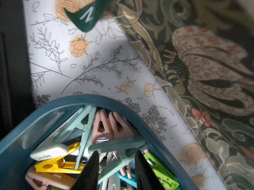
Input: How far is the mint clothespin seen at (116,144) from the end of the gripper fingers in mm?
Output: 9 mm
